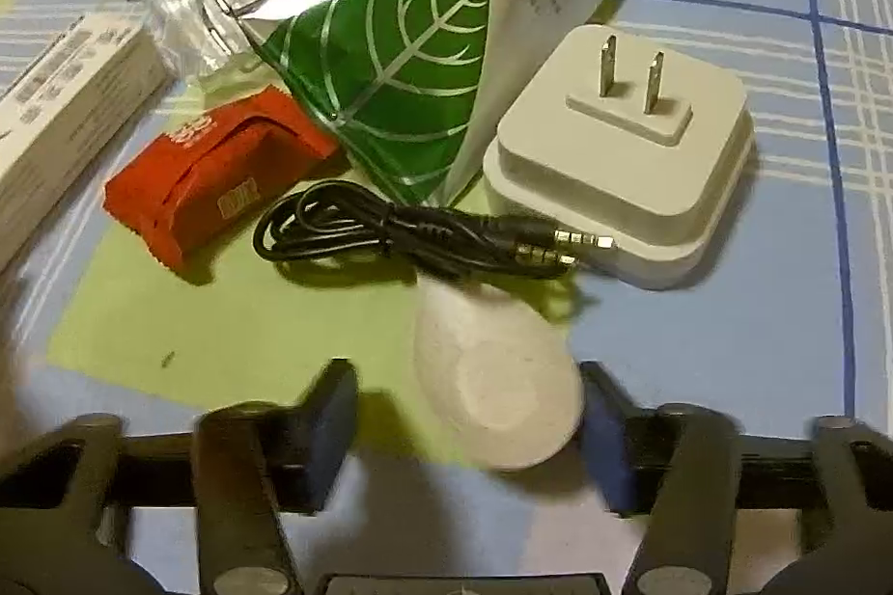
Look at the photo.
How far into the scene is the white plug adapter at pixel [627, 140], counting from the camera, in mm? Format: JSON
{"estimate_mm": 178}
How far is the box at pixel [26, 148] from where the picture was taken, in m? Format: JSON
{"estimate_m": 0.200}
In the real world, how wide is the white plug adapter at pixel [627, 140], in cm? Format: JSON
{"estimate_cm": 6.1}
